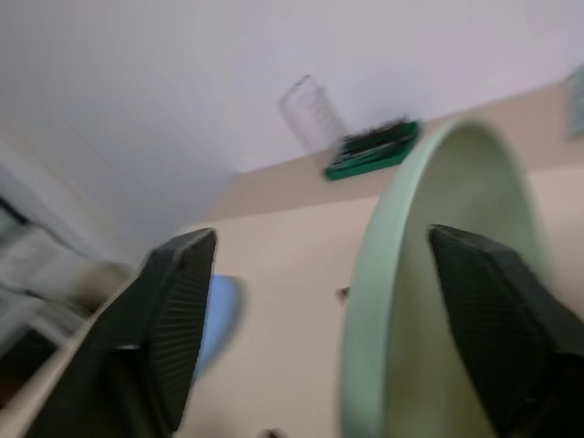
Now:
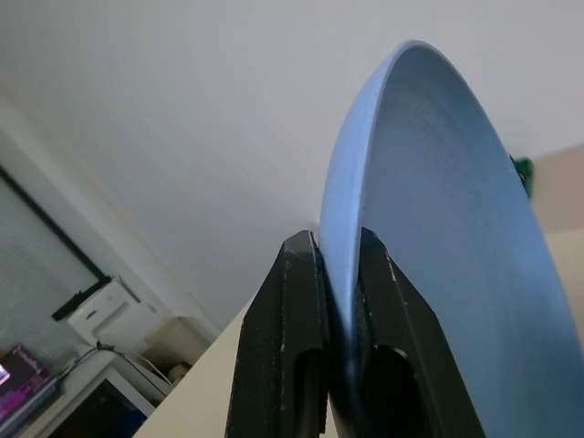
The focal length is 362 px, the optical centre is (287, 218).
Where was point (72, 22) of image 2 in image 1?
out of view
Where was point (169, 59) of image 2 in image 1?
out of view
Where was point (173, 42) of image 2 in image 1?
out of view
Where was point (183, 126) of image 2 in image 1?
[101, 68]
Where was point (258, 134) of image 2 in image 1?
[179, 83]
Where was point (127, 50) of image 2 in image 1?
out of view
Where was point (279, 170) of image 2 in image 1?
[202, 121]
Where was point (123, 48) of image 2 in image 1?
out of view
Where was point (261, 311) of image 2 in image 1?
on the gripper
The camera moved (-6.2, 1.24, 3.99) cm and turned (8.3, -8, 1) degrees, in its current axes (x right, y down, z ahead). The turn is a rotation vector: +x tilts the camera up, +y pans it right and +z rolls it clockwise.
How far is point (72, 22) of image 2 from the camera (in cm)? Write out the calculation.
In image 1: out of view, so can't triangulate
Depth by eye ≈ 88.6 cm
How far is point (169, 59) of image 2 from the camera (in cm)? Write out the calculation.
In image 1: out of view, so can't triangulate
Depth by eye ≈ 81.1 cm
